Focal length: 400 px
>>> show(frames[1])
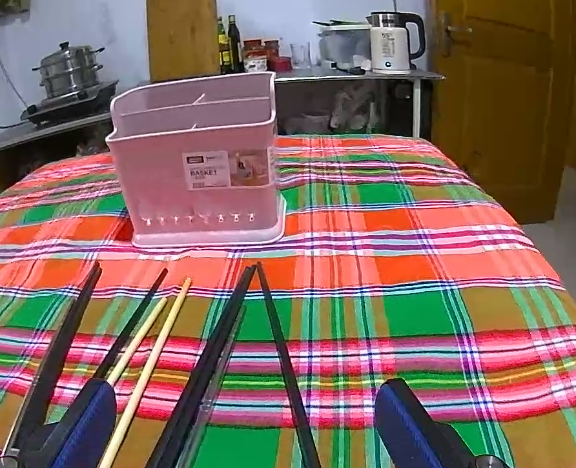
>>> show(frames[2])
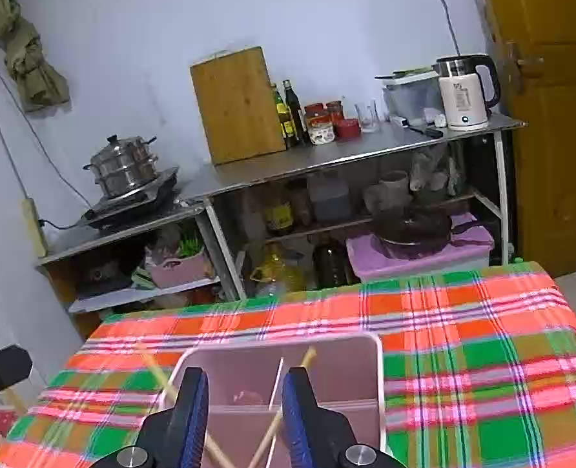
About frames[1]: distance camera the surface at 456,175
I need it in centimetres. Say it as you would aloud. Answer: Forty-six centimetres
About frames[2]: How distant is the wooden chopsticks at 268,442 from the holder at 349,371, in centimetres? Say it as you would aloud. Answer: Eight centimetres
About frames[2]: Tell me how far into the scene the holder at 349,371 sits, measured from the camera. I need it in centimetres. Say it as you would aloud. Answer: Twenty-seven centimetres
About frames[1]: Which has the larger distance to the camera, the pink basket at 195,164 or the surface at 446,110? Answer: The surface at 446,110
